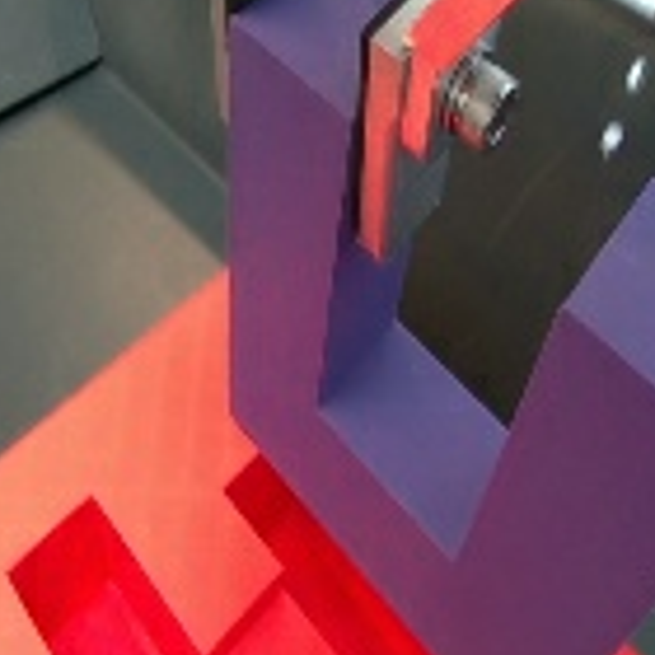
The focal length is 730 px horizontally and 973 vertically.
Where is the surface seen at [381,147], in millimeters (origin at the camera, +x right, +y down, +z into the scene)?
(9, -22, 121)

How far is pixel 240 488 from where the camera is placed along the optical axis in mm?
266

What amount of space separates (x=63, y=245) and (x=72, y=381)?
7.5cm

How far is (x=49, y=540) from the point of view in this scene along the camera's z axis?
0.244m

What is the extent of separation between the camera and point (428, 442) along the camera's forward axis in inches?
6.79

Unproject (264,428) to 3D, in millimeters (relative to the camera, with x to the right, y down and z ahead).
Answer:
(-17, 20, 196)

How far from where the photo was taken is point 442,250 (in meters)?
0.337

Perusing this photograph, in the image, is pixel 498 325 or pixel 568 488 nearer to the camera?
pixel 568 488

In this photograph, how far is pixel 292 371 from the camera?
17.2 centimetres

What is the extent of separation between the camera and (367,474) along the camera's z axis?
169mm

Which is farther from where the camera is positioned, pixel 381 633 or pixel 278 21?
pixel 381 633

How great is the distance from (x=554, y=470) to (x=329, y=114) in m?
0.058

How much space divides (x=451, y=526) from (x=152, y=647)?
15.6 centimetres

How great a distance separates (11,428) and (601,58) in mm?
274

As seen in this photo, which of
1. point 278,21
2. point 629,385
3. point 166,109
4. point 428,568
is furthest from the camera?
point 166,109

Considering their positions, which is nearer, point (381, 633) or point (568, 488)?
point (568, 488)

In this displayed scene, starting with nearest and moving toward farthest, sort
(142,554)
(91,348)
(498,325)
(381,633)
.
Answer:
1. (142,554)
2. (381,633)
3. (498,325)
4. (91,348)

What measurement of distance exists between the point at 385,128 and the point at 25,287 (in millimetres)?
304

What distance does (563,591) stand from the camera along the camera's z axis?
13.6 cm

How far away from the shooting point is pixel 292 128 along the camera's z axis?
133 millimetres

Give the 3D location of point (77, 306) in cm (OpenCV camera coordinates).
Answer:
(-12.9, -0.8, 36.8)

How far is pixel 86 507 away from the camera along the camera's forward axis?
253 mm

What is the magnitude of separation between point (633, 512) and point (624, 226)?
3.3cm
